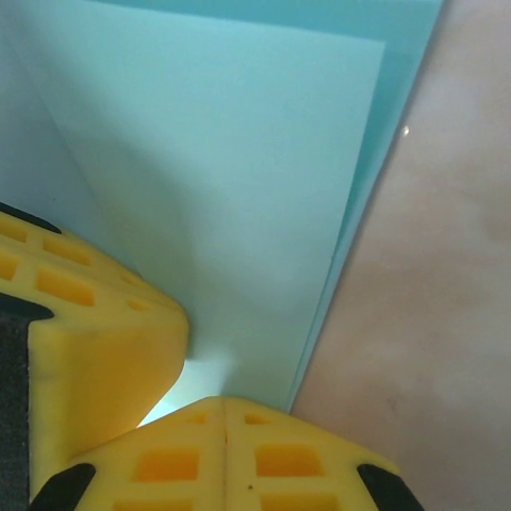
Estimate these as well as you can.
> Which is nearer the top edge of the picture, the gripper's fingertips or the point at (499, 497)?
the gripper's fingertips
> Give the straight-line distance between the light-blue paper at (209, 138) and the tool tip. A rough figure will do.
60 millimeters
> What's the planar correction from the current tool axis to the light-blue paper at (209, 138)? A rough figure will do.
4 millimeters left, then 59 millimeters up
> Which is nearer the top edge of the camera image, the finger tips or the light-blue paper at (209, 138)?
the light-blue paper at (209, 138)
